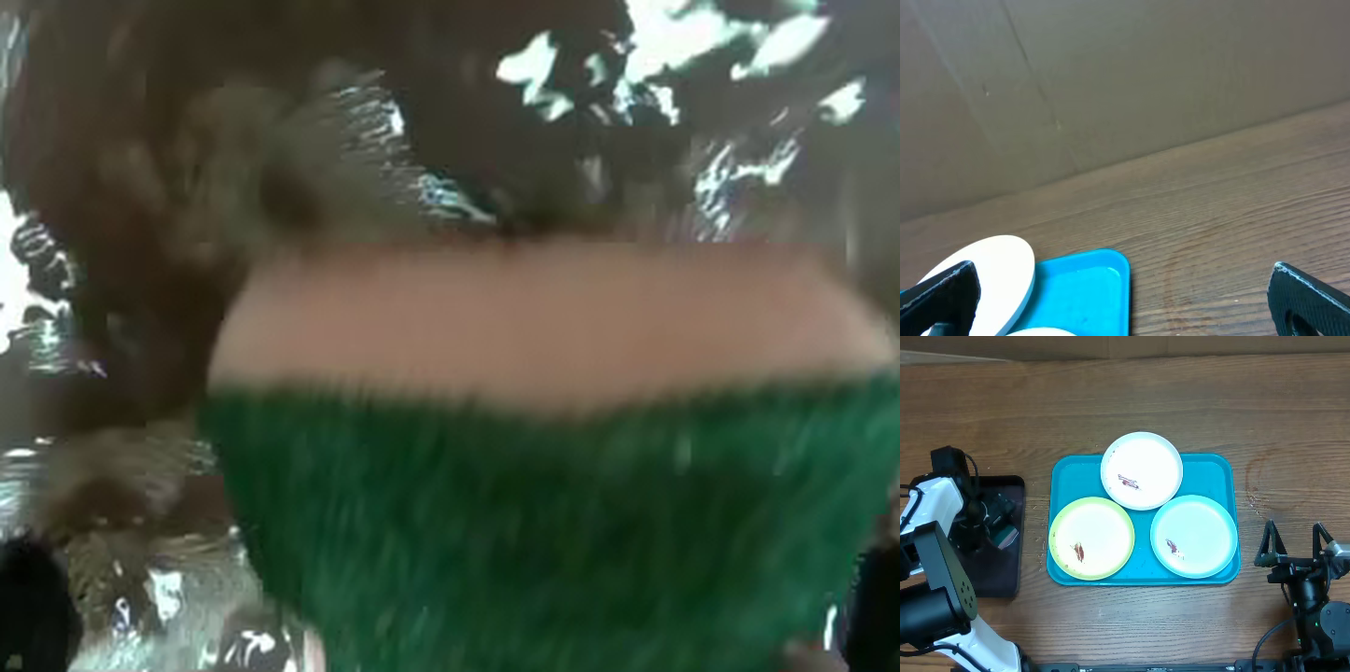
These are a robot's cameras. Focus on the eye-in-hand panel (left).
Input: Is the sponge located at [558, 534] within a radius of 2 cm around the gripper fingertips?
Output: No
